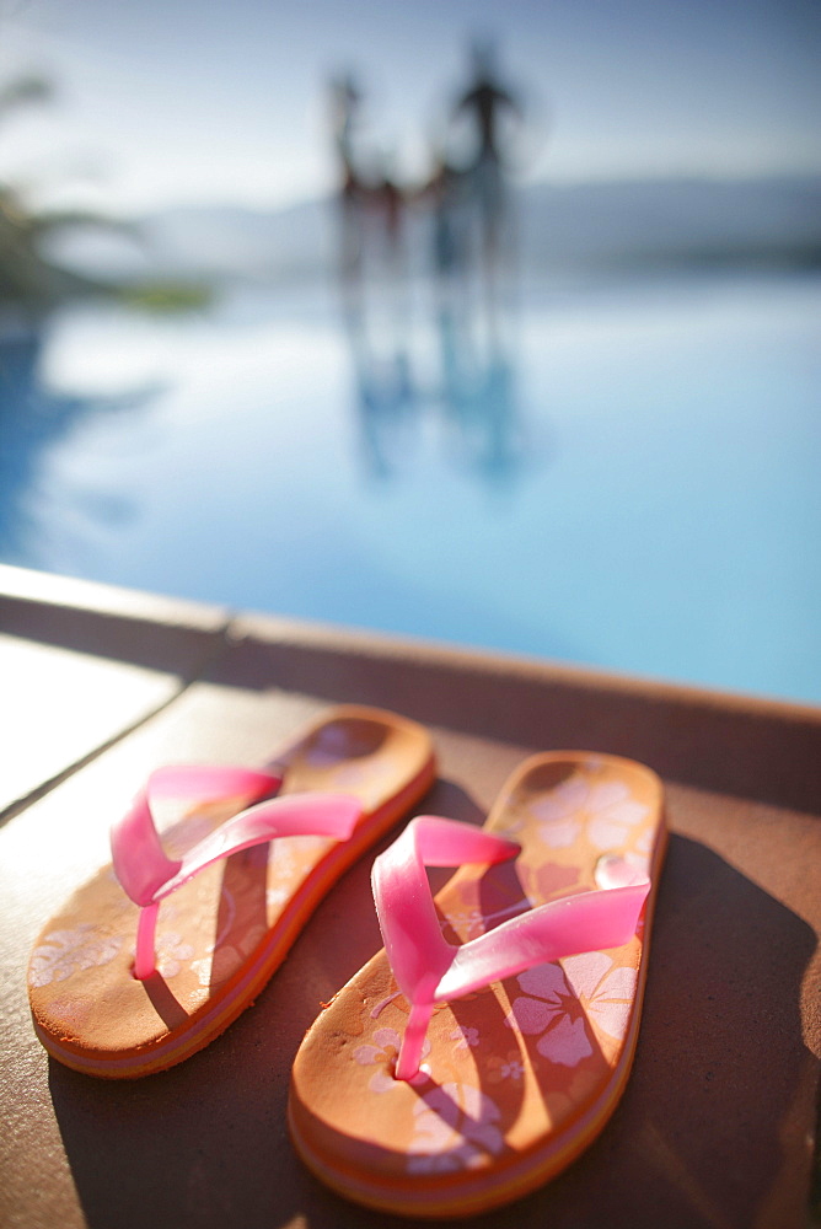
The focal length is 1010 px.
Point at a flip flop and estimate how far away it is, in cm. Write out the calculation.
Position in the image: (488, 996)
Edge pixels: (370, 1206), (624, 760)
Size in the image = sqrt((624 - 370)^2 + (1206 - 760)^2) = 513 px
Real size: about 15.9 cm
Distance from the camera = focal length * real size / size in the image = 1010 * 15.9 / 513 = 31.3 cm
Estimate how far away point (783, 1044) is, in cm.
32.5
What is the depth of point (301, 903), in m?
0.382
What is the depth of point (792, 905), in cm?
38.4
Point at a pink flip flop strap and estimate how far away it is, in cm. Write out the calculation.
Position in the image: (495, 946)
Edge pixels: (382, 934), (643, 902)
Size in the image = sqrt((643 - 382)^2 + (934 - 902)^2) = 263 px
Real size: about 8.1 cm
Distance from the camera = focal length * real size / size in the image = 1010 * 8.1 / 263 = 31.1 cm
